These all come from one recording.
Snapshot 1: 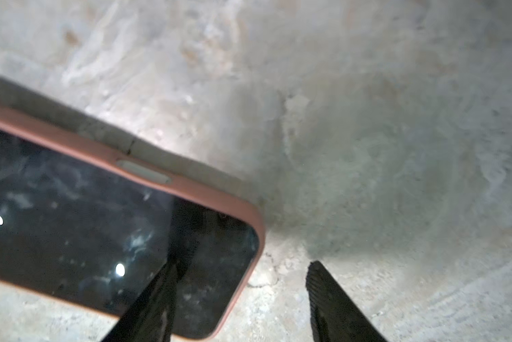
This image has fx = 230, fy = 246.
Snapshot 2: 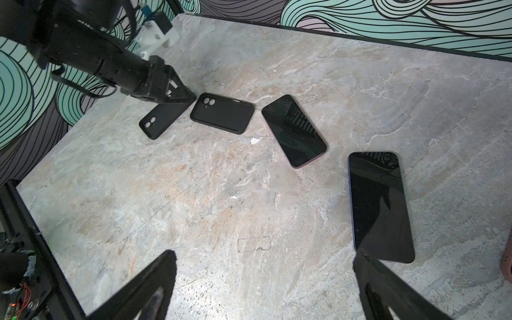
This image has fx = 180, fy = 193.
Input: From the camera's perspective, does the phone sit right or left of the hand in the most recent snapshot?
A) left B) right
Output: B) right
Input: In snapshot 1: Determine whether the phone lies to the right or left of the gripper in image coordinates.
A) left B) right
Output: A) left
